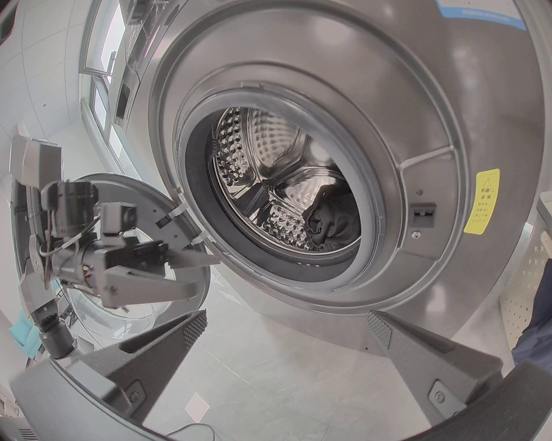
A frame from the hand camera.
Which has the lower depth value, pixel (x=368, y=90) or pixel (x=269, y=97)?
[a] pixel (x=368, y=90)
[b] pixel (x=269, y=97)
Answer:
a
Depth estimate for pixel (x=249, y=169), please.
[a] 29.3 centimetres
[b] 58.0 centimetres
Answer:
b
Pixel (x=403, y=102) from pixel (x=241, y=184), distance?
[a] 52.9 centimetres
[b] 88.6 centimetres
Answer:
a
